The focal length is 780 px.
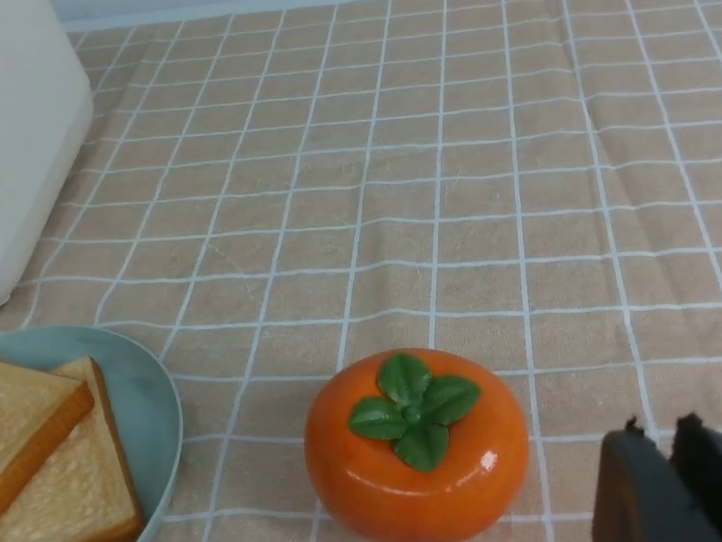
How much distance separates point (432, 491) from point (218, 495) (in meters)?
0.11

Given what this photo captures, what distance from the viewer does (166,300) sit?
45.5cm

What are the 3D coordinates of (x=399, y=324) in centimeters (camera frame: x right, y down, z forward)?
(2.1, 2.8, 41.3)

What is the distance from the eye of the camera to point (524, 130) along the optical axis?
52.3cm

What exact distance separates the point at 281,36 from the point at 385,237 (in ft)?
0.96

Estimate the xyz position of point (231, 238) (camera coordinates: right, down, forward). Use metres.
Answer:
(-0.081, -0.020, 0.489)

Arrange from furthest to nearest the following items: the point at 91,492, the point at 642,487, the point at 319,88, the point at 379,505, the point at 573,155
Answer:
the point at 319,88, the point at 573,155, the point at 91,492, the point at 379,505, the point at 642,487

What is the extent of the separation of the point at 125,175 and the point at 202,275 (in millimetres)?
139

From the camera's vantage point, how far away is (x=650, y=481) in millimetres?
95

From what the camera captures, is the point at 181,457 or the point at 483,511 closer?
the point at 483,511

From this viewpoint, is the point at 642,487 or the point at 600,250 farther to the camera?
the point at 600,250

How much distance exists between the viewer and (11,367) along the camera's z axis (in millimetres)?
384

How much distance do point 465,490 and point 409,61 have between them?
40.9cm

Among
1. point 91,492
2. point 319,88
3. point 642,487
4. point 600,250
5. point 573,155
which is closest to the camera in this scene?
point 642,487

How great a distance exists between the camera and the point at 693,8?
60.3 cm

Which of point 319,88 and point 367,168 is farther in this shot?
point 319,88

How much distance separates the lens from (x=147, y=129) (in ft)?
1.98

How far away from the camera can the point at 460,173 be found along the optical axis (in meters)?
0.50

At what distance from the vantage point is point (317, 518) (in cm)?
33.3

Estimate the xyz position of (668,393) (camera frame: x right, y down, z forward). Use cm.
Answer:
(13.9, 5.6, 35.4)

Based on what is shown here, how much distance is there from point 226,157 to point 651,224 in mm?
289

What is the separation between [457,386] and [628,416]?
9.5 cm

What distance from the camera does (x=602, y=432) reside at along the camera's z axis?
0.34 metres
